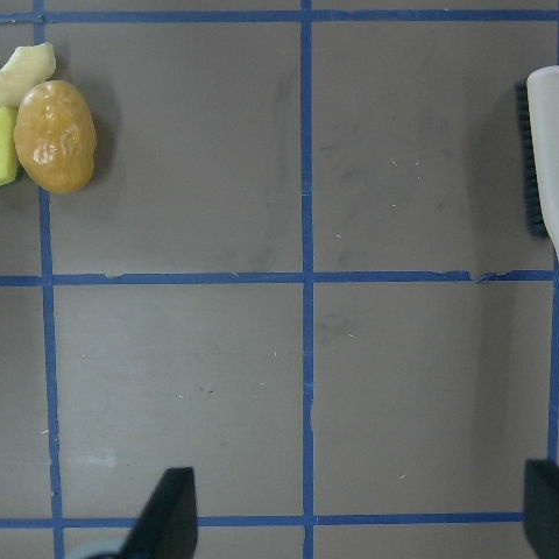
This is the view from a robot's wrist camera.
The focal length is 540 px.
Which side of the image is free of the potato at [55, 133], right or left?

right

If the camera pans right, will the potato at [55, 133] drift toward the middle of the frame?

no

